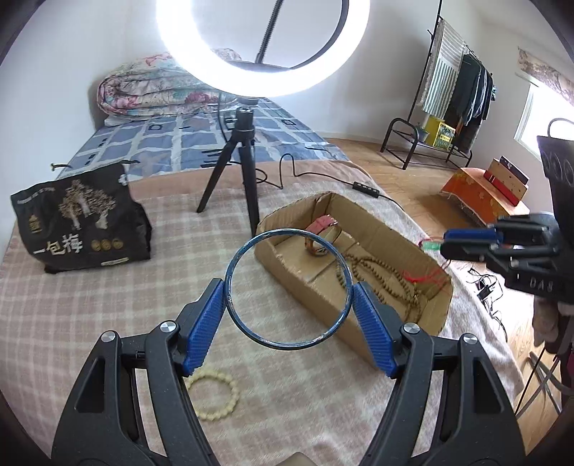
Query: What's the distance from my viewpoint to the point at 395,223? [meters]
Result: 0.445
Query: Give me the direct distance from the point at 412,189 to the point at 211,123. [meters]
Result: 1.362
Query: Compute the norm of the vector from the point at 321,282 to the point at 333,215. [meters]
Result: 0.140
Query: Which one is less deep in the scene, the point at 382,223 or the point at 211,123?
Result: point at 382,223
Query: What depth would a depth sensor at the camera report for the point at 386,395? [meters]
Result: 0.187
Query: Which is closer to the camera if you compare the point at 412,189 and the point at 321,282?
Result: point at 321,282
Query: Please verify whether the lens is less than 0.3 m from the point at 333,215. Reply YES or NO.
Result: NO
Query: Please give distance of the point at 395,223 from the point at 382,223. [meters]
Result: 0.139
